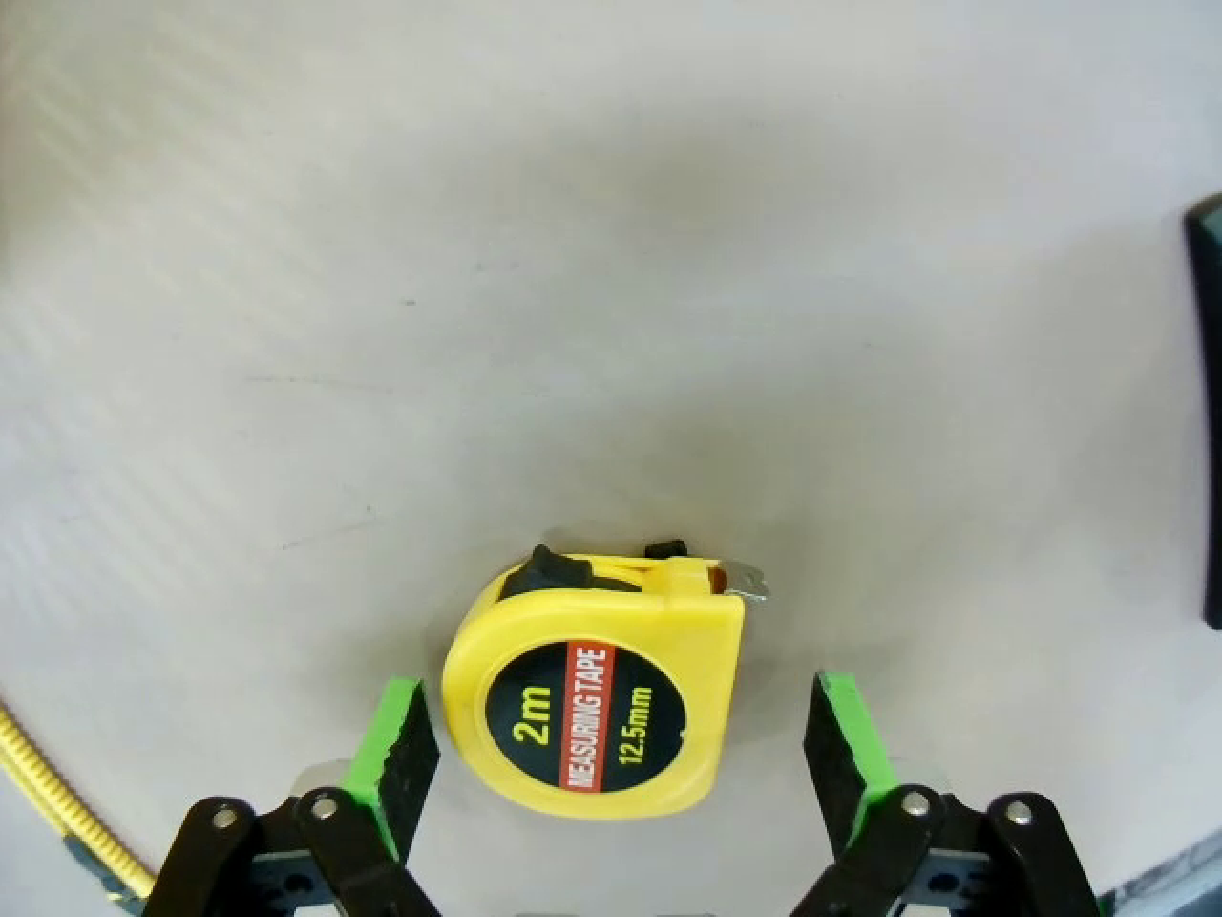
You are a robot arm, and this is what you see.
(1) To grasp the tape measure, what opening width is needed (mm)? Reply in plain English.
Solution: roughly 54 mm
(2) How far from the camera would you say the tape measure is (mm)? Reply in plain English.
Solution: That's 125 mm.
